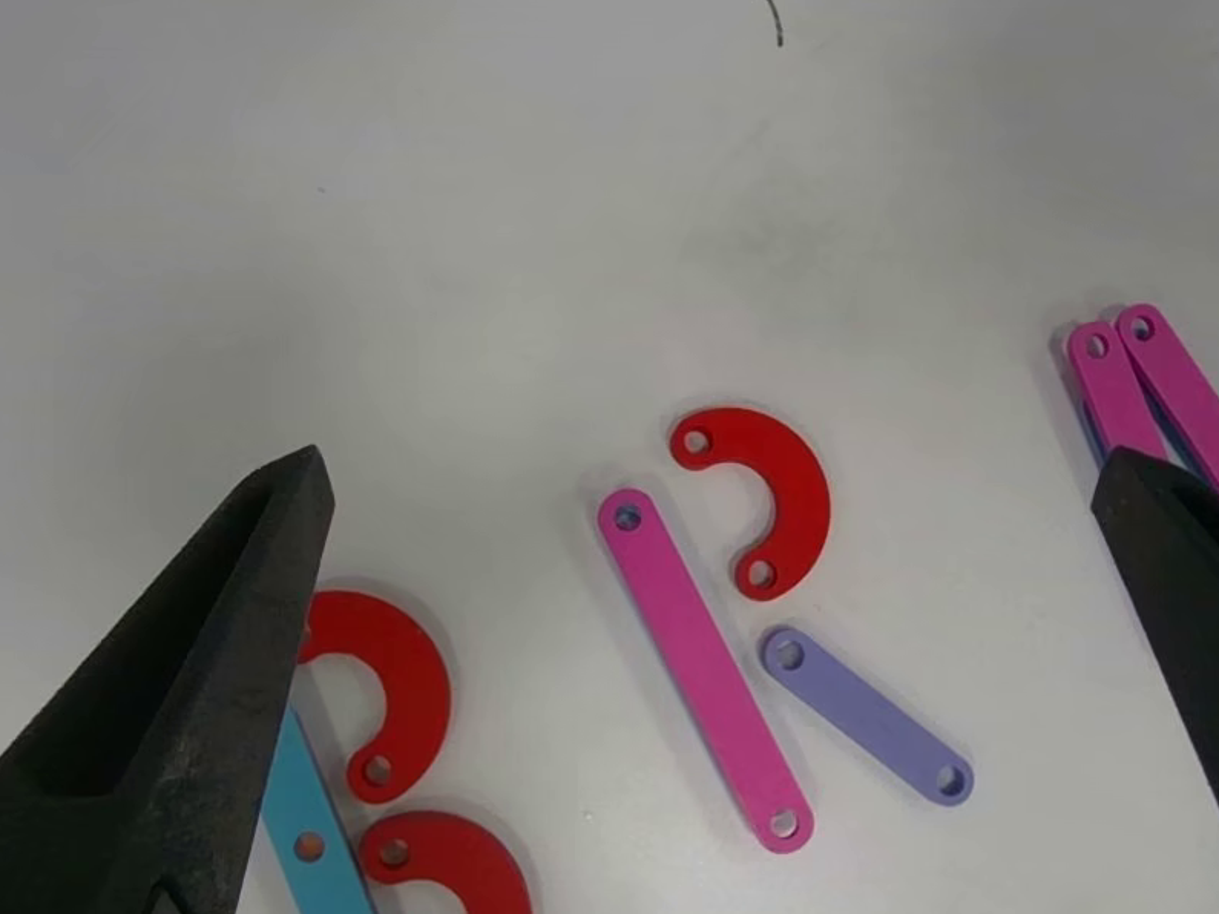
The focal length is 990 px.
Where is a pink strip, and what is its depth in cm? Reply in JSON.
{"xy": [635, 535], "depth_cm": 32.9}
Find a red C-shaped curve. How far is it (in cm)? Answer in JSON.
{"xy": [364, 627], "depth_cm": 32.1}
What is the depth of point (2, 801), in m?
0.076
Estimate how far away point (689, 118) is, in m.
0.362
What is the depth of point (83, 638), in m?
0.317
